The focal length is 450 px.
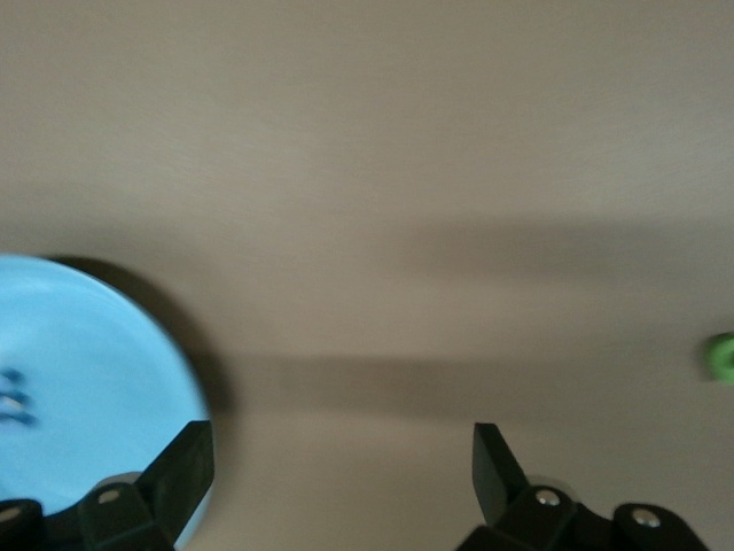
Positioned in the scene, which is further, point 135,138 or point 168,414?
point 168,414

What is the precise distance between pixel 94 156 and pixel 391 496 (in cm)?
25.4

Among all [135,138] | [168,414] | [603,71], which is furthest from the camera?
[168,414]

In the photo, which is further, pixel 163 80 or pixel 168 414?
pixel 168 414

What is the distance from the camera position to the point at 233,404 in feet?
0.846

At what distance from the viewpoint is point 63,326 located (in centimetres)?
25.1

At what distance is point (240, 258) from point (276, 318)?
0.126 feet

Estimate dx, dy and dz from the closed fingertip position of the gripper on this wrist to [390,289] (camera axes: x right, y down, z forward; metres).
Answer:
(0.021, -0.057, 0.076)

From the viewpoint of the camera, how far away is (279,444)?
0.855 feet

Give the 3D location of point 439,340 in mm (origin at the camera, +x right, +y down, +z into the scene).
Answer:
(38, 33, 243)

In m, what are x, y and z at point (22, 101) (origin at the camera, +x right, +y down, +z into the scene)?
(-0.186, -0.096, 0.236)

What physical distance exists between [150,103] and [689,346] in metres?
0.313

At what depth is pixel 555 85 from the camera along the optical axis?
21.7 cm

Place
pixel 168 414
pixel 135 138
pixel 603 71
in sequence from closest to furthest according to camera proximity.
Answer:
pixel 603 71 < pixel 135 138 < pixel 168 414

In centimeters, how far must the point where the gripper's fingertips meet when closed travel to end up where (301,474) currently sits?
11.6

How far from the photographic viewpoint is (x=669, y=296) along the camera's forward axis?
23.1 cm

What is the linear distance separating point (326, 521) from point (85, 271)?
8.00 inches

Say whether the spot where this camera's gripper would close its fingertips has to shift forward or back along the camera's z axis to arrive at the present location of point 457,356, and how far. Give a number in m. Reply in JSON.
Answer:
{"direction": "forward", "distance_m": 0.080}

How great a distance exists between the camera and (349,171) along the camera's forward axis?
23.1cm

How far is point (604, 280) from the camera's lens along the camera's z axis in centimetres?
23.2

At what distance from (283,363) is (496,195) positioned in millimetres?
147

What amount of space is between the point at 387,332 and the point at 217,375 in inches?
3.99

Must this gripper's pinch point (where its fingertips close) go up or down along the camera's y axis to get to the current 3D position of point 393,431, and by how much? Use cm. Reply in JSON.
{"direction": "down", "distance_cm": 2.4}

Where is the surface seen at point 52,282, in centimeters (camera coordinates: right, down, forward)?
(-17.5, 0.1, 24.2)

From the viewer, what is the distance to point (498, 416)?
24.8cm

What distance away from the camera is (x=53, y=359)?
0.255 meters

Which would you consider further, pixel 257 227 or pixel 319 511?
pixel 319 511
